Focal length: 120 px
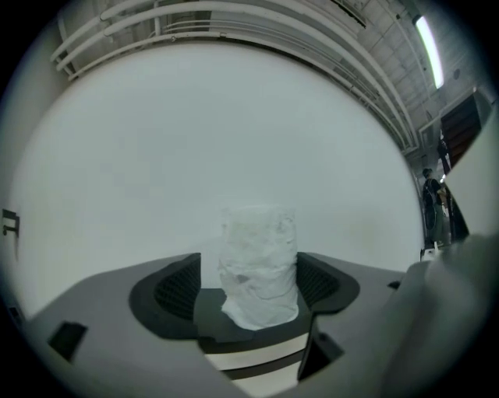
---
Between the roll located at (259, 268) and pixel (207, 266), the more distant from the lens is pixel (207, 266).
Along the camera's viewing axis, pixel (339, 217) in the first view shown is 20.8 centimetres out.
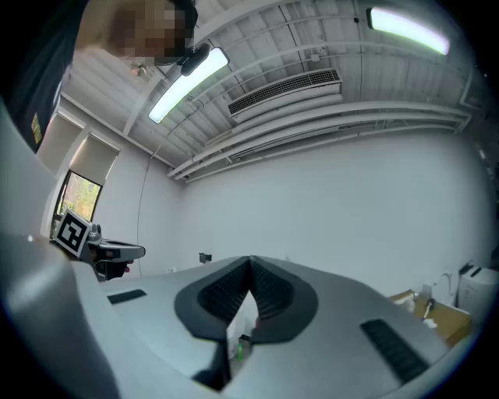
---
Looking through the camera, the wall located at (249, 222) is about 143.6 centimetres away.
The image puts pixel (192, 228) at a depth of 191.8 centimetres.
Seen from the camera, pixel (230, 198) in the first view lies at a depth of 16.4 centimetres.
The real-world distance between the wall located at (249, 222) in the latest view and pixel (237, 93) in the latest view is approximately 159.5 centimetres.
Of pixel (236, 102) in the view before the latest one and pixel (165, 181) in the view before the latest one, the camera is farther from pixel (236, 102) in the view before the latest one.
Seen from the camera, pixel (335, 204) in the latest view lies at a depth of 104.5 centimetres.
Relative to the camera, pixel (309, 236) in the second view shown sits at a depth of 106.6 centimetres.
